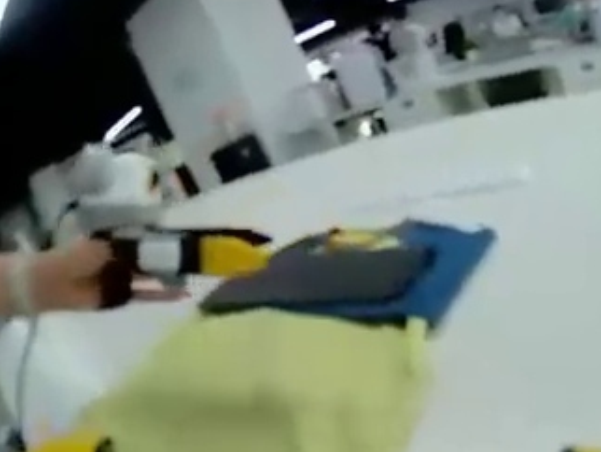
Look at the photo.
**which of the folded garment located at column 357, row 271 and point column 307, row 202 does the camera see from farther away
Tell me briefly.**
I'd go with point column 307, row 202.

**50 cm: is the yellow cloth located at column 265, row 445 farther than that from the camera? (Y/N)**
N

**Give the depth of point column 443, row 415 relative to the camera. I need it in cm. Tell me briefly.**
It's 20.4 cm away.

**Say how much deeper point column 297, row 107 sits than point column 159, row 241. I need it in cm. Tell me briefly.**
263.3 cm behind.

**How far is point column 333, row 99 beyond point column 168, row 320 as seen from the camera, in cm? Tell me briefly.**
Roughly 231.4 cm.

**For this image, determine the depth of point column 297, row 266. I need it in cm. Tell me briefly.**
49.8 cm.

